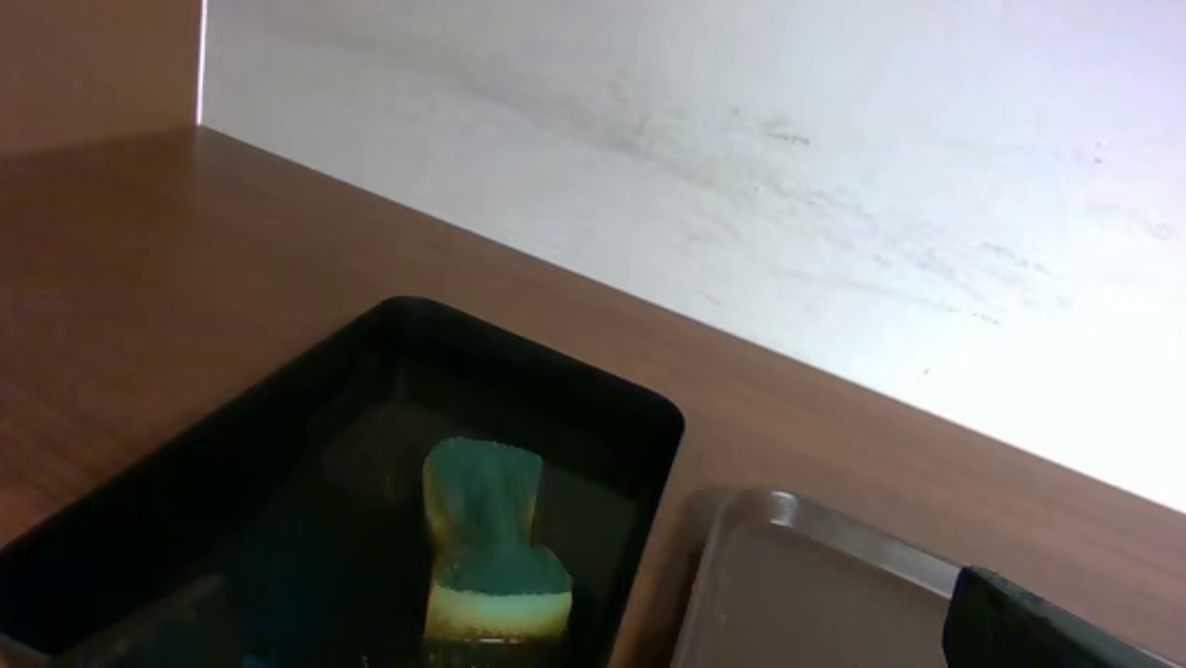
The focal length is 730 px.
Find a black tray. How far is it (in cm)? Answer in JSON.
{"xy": [272, 504], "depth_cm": 31.6}
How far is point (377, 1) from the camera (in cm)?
59.9
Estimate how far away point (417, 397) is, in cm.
41.4
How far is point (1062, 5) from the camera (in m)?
0.475
